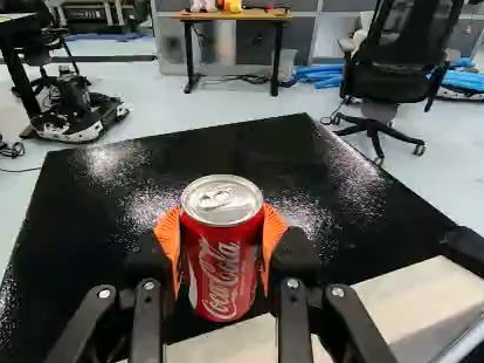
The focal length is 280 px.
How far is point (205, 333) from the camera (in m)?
0.222
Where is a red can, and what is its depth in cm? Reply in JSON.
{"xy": [222, 205], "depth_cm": 18.0}
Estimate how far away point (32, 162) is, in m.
1.859
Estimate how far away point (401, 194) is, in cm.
34.8
